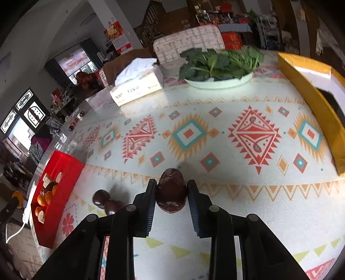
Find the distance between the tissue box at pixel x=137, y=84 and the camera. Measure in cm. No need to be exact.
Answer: 29
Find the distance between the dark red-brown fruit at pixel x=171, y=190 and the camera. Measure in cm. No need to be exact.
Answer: 11
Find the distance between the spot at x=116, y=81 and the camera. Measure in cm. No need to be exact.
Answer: 33
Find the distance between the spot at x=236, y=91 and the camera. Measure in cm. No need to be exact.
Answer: 20
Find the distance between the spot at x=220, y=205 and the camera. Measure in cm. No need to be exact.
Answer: 11
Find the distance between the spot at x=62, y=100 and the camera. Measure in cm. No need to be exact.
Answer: 279
